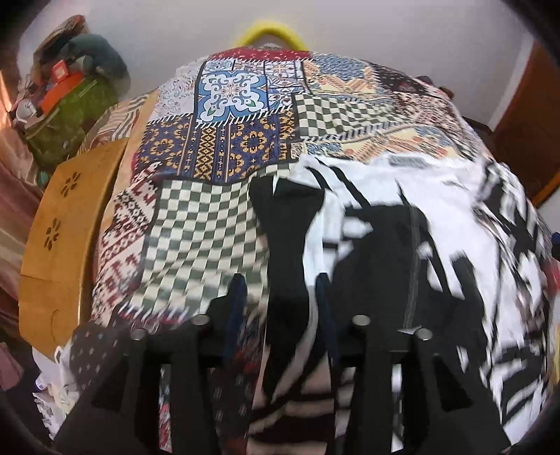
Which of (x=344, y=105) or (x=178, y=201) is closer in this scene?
(x=178, y=201)

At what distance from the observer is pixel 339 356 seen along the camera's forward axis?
0.205ft

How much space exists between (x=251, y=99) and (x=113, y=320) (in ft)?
1.26

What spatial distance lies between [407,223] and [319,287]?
107 mm

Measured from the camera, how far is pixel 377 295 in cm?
12.5

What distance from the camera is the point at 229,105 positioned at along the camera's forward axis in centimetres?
32.8

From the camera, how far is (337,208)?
0.17m

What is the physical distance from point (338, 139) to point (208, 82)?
0.28 meters

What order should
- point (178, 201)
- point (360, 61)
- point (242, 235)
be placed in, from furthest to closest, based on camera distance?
point (360, 61), point (178, 201), point (242, 235)

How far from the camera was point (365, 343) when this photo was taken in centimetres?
6.2

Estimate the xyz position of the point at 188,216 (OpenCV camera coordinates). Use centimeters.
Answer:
(-12.3, -1.3, 27.0)

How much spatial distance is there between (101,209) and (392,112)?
58.2 centimetres

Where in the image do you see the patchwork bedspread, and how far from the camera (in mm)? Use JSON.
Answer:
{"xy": [210, 217], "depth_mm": 272}

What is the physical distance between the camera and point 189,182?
27.8 centimetres

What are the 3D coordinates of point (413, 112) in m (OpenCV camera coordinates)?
(0.279, -0.238, 0.343)

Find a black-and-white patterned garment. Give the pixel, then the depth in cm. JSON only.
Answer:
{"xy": [403, 245], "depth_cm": 14.7}

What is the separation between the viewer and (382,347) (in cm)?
5.9

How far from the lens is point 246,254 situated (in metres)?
0.22

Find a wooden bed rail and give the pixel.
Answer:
(60,238)

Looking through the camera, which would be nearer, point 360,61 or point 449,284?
point 449,284
